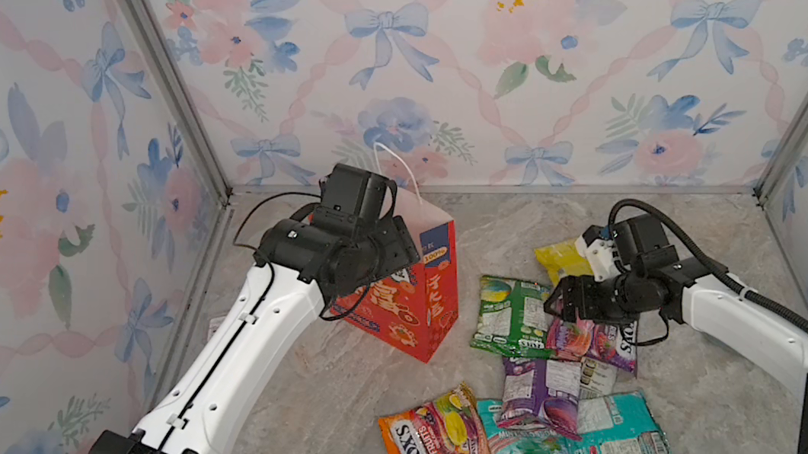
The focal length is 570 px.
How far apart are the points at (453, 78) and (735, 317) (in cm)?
68.7
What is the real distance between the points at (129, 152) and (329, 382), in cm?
50.4
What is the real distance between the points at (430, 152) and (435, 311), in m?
0.391
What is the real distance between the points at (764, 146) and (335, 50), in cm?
88.6
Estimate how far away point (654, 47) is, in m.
1.021
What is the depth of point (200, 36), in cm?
98.9
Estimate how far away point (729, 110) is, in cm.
112.4
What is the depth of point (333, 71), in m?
1.055
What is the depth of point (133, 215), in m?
0.956
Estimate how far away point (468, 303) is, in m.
1.047
